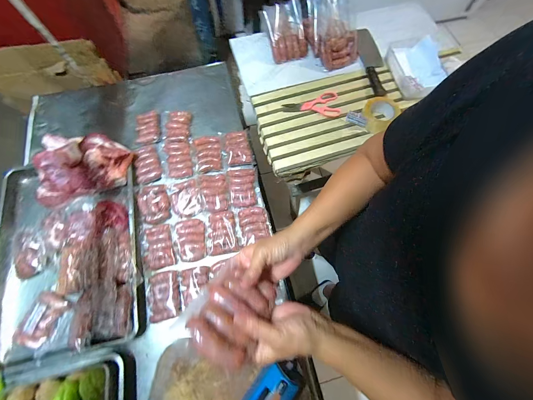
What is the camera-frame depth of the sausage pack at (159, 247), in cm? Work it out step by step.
Opposite edges: (159, 224), (159, 269)
Real span across the line of sight ≈ 13.5 cm
Span in the image = 269 − 224 = 45 px
Focal length ≈ 230 px
Depth = focal length × real span / span in the image = 230 × 13.5 / 45 = 69.0 cm
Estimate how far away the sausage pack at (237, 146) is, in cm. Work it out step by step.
Opposite edges: (235, 131), (241, 165)
Real span across the line of sight ≈ 12.1 cm
Span in the image = √((241 − 235)² + (165 − 131)²) = 35 px
Depth = focal length × real span / span in the image = 230 × 12.1 / 35 = 79.5 cm
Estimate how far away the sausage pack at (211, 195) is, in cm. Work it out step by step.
Opposite edges: (213, 174), (213, 212)
Real span across the line of sight ≈ 12.3 cm
Span in the image = 212 − 174 = 38 px
Depth = focal length × real span / span in the image = 230 × 12.3 / 38 = 74.4 cm
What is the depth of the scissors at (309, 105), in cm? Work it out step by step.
Opposite edges: (282, 105), (338, 96)
Real span across the line of sight ≈ 19.9 cm
Span in the image = √((338 − 282)² + (105 − 96)²) = 57 px
Depth = focal length × real span / span in the image = 230 × 19.9 / 57 = 80.3 cm
